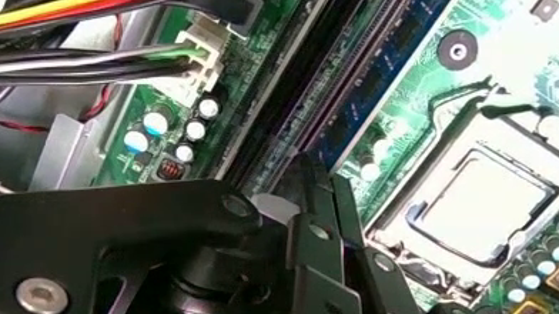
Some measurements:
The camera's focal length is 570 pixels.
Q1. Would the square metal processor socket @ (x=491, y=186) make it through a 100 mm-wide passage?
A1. yes

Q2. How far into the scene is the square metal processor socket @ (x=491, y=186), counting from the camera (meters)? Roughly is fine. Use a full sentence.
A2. Relative to the camera, the square metal processor socket @ (x=491, y=186) sits at a depth of 0.19 m.

